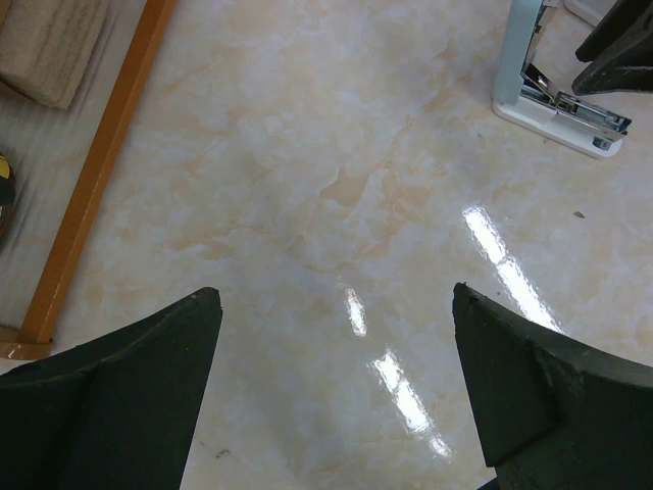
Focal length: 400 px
1. How far is the surface at column 305, row 132 beyond the surface at column 533, row 50 as seen from the camera?
[a] 2.9 centimetres [b] 5.5 centimetres [c] 1.5 centimetres
[b]
2. Let me know the depth of the surface at column 601, row 361.
[a] 21.9 centimetres [b] 36.8 centimetres [c] 7.8 centimetres [d] 13.0 centimetres
[c]
3. Judging by depth only, is the surface at column 593, row 455 nearer to the viewer than the surface at column 385, row 362?
[a] No [b] Yes
[b]
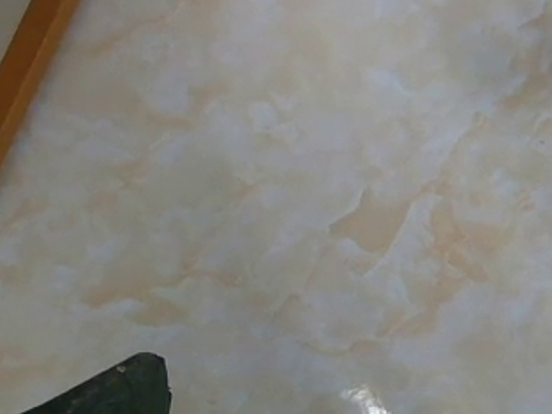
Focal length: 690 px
4. Let me know the depth of the surface at column 297, row 238.
[a] 16.5 centimetres [b] 34.3 centimetres
[b]
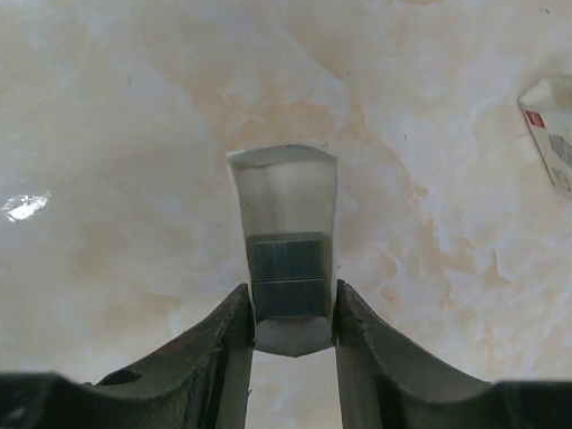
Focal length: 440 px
5. Let me know the depth of the surface at column 273, row 257.
[a] 7.7 centimetres [b] 11.9 centimetres
[b]
